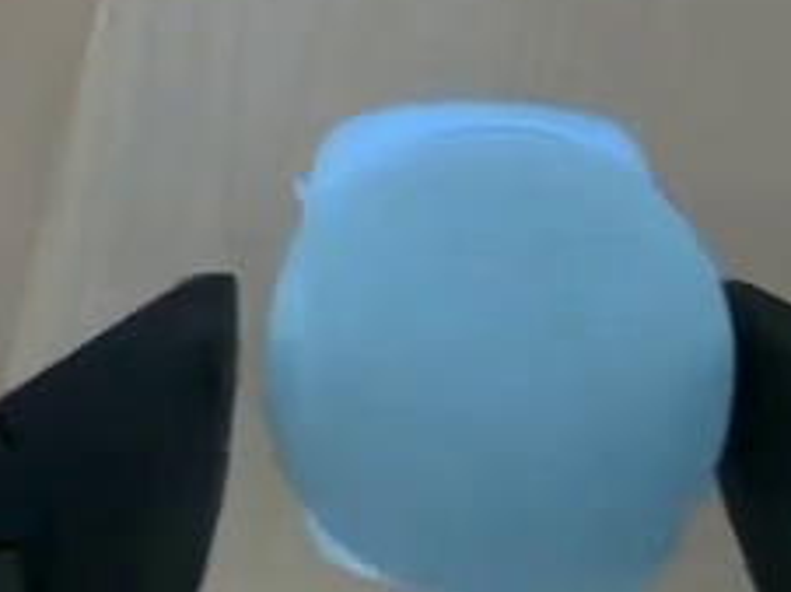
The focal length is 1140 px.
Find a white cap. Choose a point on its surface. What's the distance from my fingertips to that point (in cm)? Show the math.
Where the fingertips would meet: at (475, 338), depth ≈ 11.0 cm
White cap: at (495, 324), depth ≈ 9.4 cm
Ahead = object depth - fingertip depth = 9.4 - 11.0 = -1.6 cm
Right of the fingertips ≈ 0.0 cm
Down from the fingertips ≈ -0.4 cm
Straight-line distance = √(ahead² + right² + down²) = √((-1.6)² + 0.0² + (-0.4)²) = 1.6 cm
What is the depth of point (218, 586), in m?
0.171
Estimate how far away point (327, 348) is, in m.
0.095
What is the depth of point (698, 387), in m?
0.094
